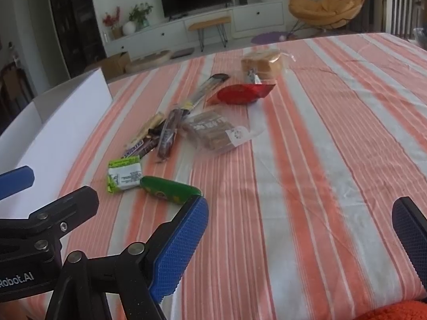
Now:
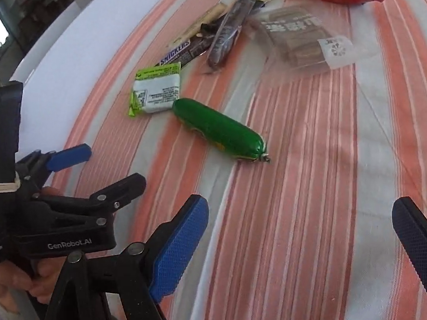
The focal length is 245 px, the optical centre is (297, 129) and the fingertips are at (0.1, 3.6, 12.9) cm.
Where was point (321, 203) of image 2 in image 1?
[240, 219]
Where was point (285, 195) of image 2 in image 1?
[218, 219]
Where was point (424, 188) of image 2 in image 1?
[302, 198]
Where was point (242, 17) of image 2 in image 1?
[176, 122]
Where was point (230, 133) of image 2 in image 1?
[181, 190]
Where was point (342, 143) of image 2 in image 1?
[248, 186]
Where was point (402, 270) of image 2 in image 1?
[299, 244]
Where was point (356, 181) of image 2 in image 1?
[259, 204]
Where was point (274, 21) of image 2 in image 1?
[197, 123]
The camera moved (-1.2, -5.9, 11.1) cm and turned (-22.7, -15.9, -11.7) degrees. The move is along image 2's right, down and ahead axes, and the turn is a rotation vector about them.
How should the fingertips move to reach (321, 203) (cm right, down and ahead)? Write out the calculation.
Match in image 1: (240, 219)
Lens distortion: small
Corrected for the turn = (240, 219) rotated by (22.7, 15.9, 11.7) degrees = (305, 112)
Parallax in y = 112 - 203 = -91 px
Pixels from centre = 112 - 129 = -17 px
Depth = (focal length * move down - pixels from centre * move ahead) / parallax = (245 * (-5.9) - (-17) * 11.1) / (-91) = (-1445.5 - (-188.7)) / (-91) = -1256.8 / (-91) = 13.8 cm
Right of the camera = (x - centre x) * depth / focal length = (321 - 297) * 13.8 / 245 = 1.4 cm
Down from the camera = (y - centre y) * depth / focal length = (203 - 129) * 13.8 / 245 = 4.2 cm
From the fingertips = (right, down, depth) - fingertips = (1.4, 4.2, 13.8) - (0.1, 3.6, 12.9) = (1.3, 0.6, 0.9) cm
Between the fingers? maybe
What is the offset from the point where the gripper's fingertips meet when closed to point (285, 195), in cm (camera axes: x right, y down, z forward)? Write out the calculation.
Match in image 1: (218, 219)
Lens distortion: too large to triangulate
Depth by eye ≈ 15.2 cm
Right of the camera = (x - centre x) * depth / focal length = (285 - 297) * 15.2 / 245 = -0.7 cm
Down from the camera = (y - centre y) * depth / focal length = (195 - 129) * 15.2 / 245 = 4.1 cm
From the fingertips = (right, down, depth) - fingertips = (-0.7, 4.1, 15.2) - (0.1, 3.6, 12.9) = (-0.8, 0.5, 2.3) cm
Between the fingers? no
